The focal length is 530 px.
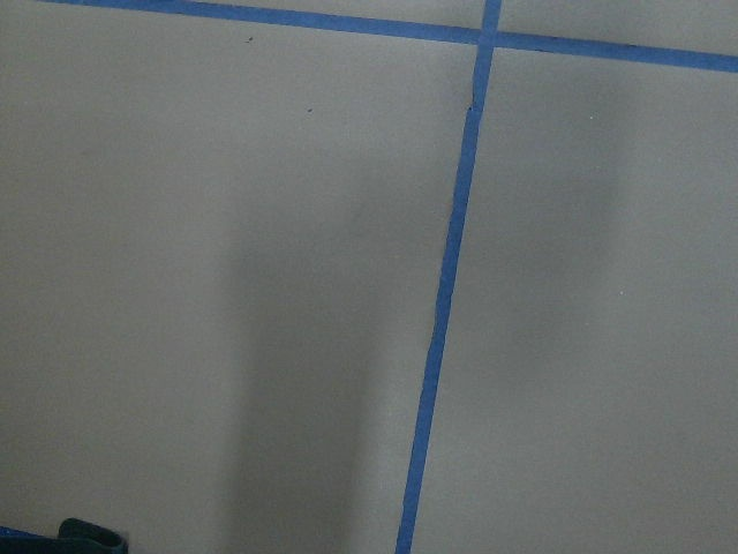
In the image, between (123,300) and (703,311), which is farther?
(123,300)

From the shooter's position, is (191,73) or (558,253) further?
(191,73)

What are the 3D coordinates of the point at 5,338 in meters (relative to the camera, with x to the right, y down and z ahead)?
(-0.273, 0.047, 0.397)

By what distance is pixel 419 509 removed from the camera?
0.362m

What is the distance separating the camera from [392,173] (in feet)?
1.177

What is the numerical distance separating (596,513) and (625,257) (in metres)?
0.167

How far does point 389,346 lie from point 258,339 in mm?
92

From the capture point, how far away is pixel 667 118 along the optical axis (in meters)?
0.337

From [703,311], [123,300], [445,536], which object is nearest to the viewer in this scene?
[703,311]

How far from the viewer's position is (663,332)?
1.116 feet

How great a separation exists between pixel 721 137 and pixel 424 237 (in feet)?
0.639

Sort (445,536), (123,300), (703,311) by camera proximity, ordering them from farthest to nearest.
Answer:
(123,300), (445,536), (703,311)

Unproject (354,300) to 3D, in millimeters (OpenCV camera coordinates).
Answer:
(-11, 17, 364)

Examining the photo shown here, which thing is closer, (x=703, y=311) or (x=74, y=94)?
(x=703, y=311)

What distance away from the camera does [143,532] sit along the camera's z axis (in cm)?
38.7

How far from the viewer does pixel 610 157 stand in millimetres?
341

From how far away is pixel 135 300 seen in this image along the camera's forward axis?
1.259 feet

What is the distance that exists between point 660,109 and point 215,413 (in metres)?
0.360

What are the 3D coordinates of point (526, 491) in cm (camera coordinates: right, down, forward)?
(10.3, 14.3, 35.3)

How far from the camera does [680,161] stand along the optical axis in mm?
336

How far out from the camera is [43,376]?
394 millimetres

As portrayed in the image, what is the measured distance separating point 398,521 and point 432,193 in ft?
0.735

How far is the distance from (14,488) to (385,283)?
12.64 inches
